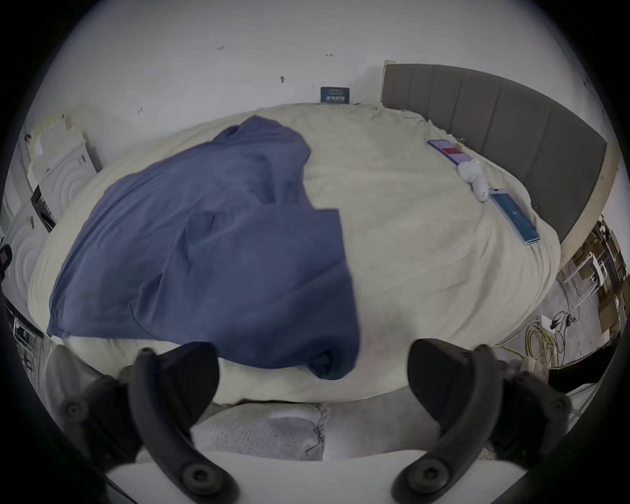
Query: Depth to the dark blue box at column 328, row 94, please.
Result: 33.8 inches
